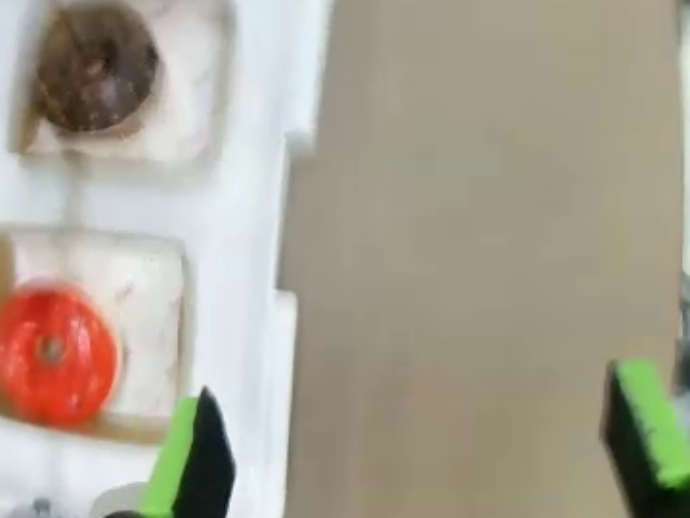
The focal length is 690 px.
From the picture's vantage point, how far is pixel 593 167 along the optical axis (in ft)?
1.410

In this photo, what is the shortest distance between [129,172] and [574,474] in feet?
1.158

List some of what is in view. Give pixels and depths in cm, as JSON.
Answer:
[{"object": "chocolate donut", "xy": [100, 69], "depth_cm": 42.0}, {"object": "red donut", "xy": [52, 352], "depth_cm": 41.1}]

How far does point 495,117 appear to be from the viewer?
1.426ft

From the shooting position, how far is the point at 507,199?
432 mm

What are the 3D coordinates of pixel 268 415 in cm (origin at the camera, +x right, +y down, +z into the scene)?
(-4.7, 9.6, 41.6)

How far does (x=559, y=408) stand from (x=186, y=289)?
0.821 ft

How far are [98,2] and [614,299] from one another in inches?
15.66

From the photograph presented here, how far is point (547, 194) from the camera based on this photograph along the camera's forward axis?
431 millimetres

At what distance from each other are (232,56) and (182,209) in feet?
0.346

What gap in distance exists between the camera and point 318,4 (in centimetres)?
42.2

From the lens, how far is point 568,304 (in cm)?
42.8

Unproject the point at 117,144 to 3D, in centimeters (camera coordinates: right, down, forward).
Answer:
(-14.8, -7.2, 42.8)

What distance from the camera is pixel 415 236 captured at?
43.4 cm

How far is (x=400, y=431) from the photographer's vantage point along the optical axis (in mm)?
432
